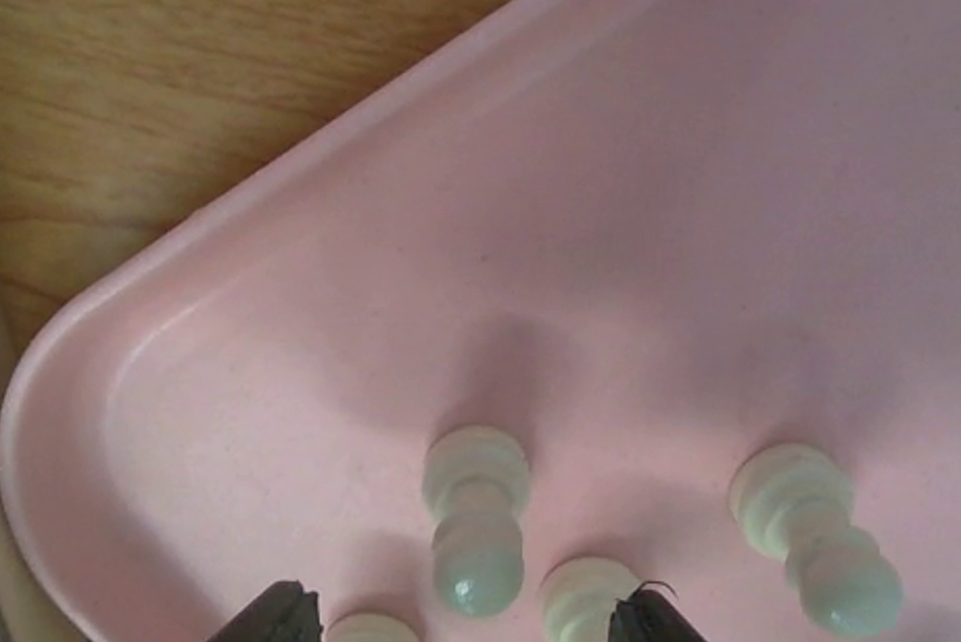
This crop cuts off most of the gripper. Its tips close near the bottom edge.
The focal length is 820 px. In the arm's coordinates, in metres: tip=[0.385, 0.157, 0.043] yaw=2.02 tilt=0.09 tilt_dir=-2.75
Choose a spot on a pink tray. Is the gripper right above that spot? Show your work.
Pink tray: at (780, 172)
Going straight down, the gripper lands at: (472, 621)
Offset right in the image ≈ 0.040 m
Offset up in the image ≈ 0.050 m
Image right, in the arm's axes = (cos(yaw), sin(yaw)) = (cos(2.02), sin(2.02)) = (-0.434, 0.901)
Image up, in the arm's axes = (-sin(yaw), cos(yaw)) = (-0.901, -0.434)
Move = offset right × image right + offset up × image up = 0.040 × (-0.434, 0.901) + 0.050 × (-0.901, -0.434) = (-0.062, 0.014) m
Goal = tip + move = (0.385, 0.157) + (-0.062, 0.014) = (0.323, 0.171) m
Length of the move = √((-0.062)² + 0.014²) = 0.064 m
Lined up (within 0.02 m)? 0.064 ≥ 0.02, so no
